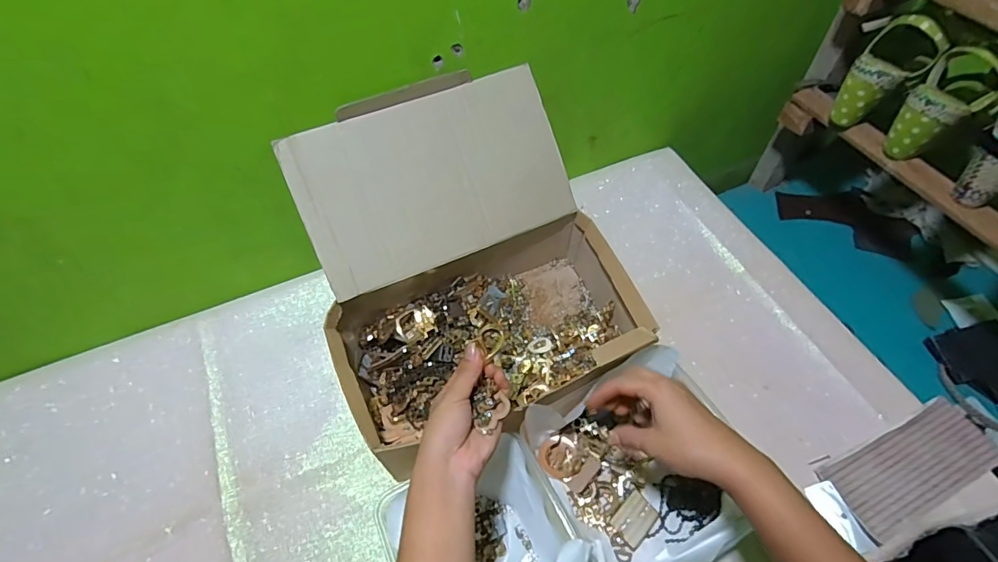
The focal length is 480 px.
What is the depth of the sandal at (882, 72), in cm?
63.3
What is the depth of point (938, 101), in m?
0.556
